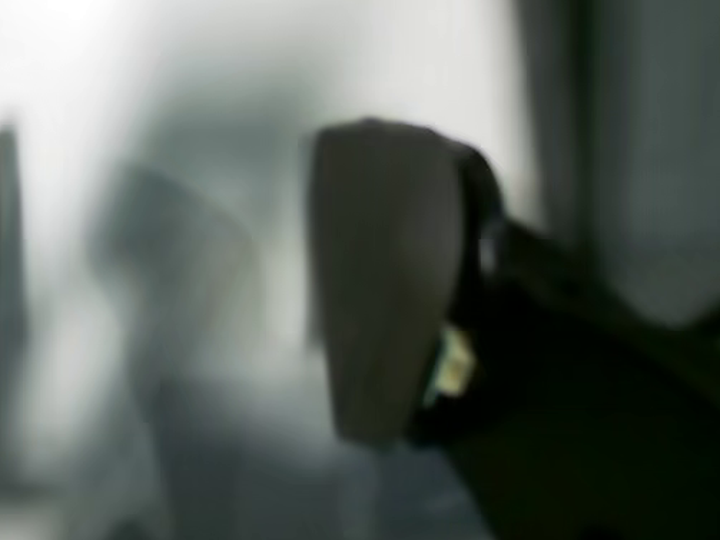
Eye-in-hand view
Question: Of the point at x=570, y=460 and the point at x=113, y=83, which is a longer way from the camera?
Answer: the point at x=113, y=83

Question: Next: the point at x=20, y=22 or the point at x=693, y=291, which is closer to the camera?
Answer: the point at x=20, y=22

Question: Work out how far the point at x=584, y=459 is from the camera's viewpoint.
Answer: 8 centimetres

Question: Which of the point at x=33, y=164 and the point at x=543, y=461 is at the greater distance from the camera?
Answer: the point at x=33, y=164

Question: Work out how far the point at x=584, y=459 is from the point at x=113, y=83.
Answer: 10 centimetres

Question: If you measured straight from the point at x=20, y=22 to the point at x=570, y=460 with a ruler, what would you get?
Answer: 12 centimetres

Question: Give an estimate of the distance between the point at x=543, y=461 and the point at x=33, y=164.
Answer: 11 centimetres

